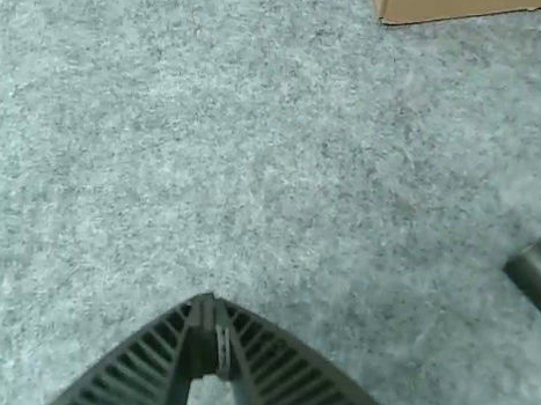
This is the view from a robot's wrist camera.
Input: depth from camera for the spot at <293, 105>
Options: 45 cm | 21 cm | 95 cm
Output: 21 cm
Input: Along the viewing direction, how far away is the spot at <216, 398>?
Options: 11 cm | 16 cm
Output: 16 cm
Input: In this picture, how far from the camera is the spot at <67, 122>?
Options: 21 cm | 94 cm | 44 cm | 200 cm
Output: 21 cm
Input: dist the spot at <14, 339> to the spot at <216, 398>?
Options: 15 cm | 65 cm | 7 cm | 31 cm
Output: 7 cm
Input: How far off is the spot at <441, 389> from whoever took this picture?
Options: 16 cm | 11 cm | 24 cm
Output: 16 cm
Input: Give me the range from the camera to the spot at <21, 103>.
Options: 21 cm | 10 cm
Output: 21 cm
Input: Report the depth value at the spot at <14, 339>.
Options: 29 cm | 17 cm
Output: 17 cm
